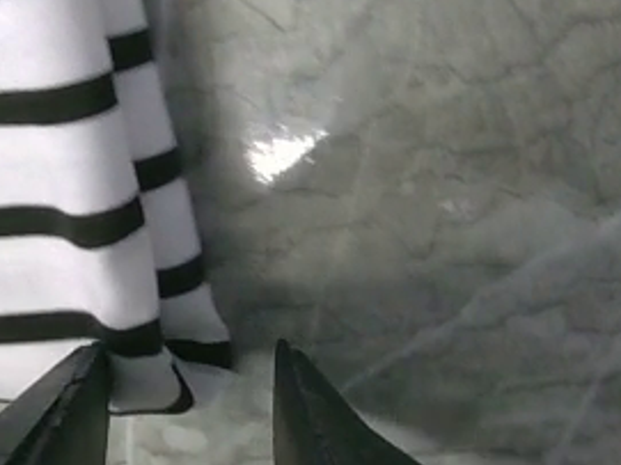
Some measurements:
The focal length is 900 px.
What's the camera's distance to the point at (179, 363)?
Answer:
15.1 centimeters.
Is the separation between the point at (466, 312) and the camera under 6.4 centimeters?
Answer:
No.
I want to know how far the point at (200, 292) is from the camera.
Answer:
14.8 centimeters.
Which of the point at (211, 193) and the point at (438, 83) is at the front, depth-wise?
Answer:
The point at (438, 83).
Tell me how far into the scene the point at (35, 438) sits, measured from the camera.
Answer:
9.9 centimeters.
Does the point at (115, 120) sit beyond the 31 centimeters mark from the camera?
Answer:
No.
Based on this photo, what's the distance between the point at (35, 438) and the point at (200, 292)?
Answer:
5.2 centimeters.
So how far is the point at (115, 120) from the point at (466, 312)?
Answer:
5.8 centimeters.
